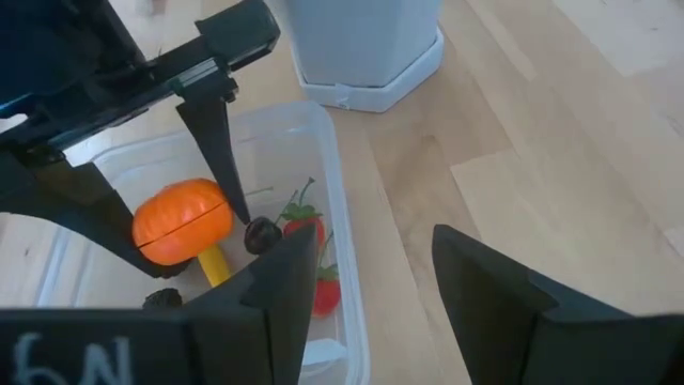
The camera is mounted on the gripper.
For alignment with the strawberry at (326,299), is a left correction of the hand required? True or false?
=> true
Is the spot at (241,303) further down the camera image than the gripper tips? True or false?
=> True.
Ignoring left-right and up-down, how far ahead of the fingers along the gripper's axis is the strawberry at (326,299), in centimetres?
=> 6.9 centimetres.
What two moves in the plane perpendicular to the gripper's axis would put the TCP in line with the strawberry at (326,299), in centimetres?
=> 1.9 centimetres left and 7.1 centimetres down.
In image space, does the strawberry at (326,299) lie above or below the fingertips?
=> Below.
